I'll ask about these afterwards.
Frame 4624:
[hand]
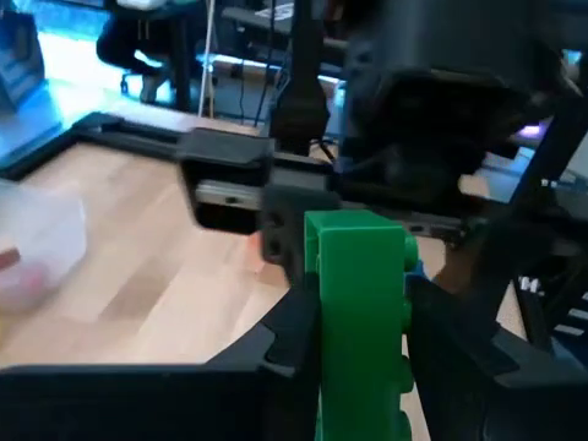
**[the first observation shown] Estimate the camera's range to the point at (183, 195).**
~23.9 inches.

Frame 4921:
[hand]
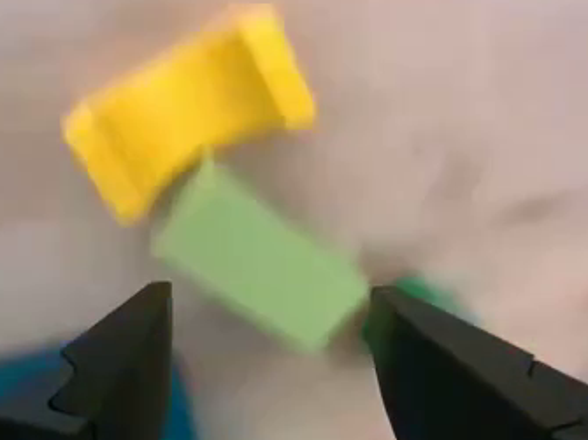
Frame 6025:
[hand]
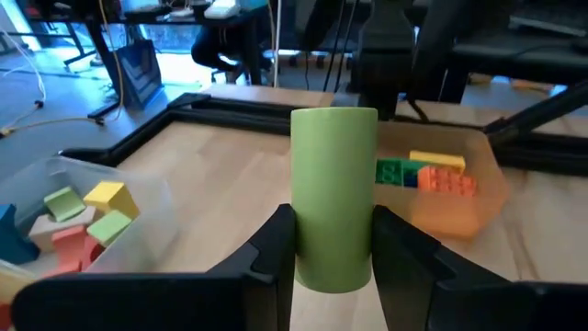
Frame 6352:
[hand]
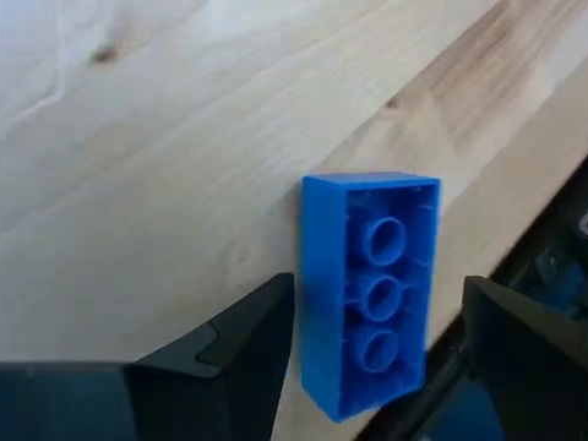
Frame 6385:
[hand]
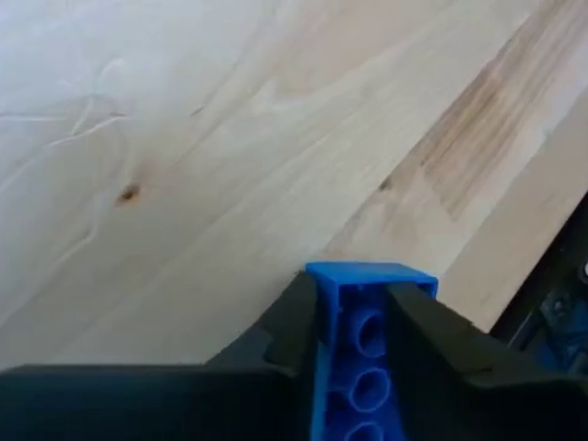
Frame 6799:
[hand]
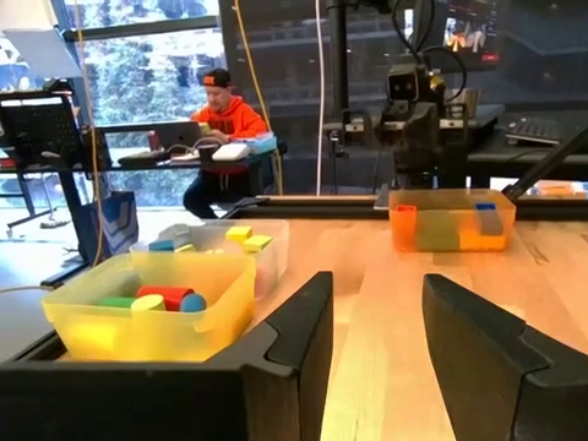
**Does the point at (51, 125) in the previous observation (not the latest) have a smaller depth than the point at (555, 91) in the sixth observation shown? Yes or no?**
Yes.

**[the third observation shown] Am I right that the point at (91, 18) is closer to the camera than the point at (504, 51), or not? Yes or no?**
No.

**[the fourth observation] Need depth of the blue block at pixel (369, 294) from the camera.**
~4.1 inches.

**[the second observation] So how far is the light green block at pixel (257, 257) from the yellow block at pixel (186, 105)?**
~1.9 inches.

